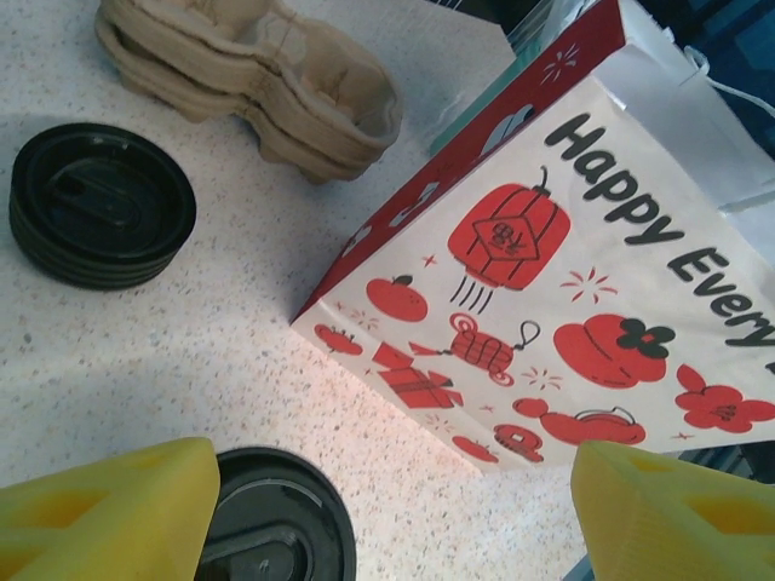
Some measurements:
To tow the lid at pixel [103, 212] further from the centre of the photo, which side of it should the rope be tied to, left or right?
a) right b) left
Answer: b) left
If the image gets a direction arrow showing which way the lid must move to reach the gripper, does it point right or left?
a) right b) left
Answer: a) right
